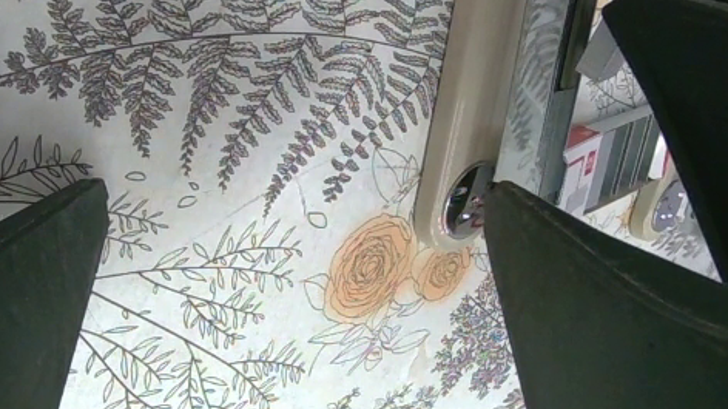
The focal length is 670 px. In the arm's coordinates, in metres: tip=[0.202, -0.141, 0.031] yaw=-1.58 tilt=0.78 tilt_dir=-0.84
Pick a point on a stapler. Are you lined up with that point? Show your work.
Stapler: at (526, 47)
Where the gripper would land if it went straight down: (233, 150)
Error right in the picture ≈ 0.092 m
Error up in the picture ≈ 0.017 m
Picture right, in the arm's axes = (cos(yaw), sin(yaw)) = (cos(-1.58), sin(-1.58)) = (-0.009, -1.000)
Picture up, in the arm's axes = (-sin(yaw), cos(yaw)) = (1.000, -0.009)
Move = error right × picture right + error up × picture up = 0.092 × (-0.009, -1.000) + 0.017 × (1.000, -0.009) = (0.016, -0.092) m
Goal = tip + move = (0.202, -0.141) + (0.016, -0.092) = (0.218, -0.233) m
Distance to move = √(0.016² + (-0.092)²) = 0.093 m
Lined up (within 0.02 m)? 0.093 ≥ 0.02, so no
